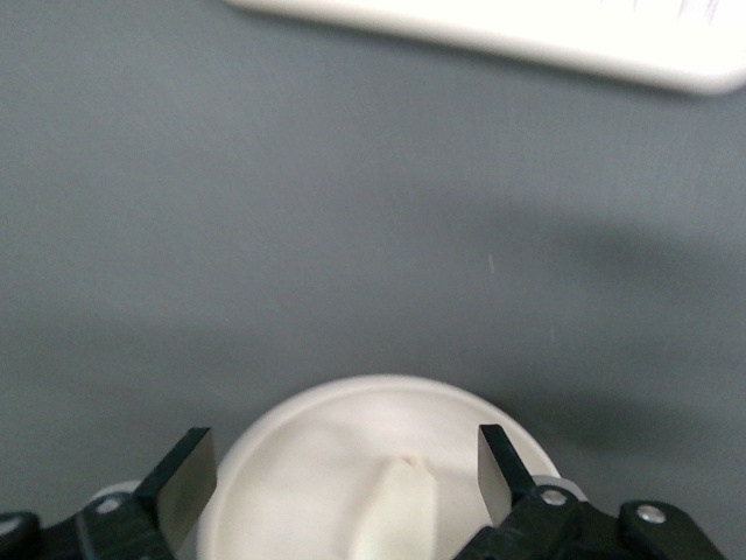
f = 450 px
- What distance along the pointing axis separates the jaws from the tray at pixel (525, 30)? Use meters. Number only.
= 0.089
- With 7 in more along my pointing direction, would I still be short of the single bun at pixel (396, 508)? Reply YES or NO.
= NO
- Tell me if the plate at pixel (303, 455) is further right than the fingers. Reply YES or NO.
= NO
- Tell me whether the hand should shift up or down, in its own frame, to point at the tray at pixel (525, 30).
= up
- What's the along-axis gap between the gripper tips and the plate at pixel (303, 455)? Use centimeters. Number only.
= 8.9
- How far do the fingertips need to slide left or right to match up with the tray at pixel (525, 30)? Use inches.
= 3.5 right
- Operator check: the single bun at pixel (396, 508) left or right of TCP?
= right
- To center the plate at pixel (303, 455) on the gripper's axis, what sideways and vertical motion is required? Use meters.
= 0.032 left, then 0.043 down
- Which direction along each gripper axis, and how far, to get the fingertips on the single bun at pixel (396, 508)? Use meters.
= 0.022 right, then 0.071 down, then 0.083 forward
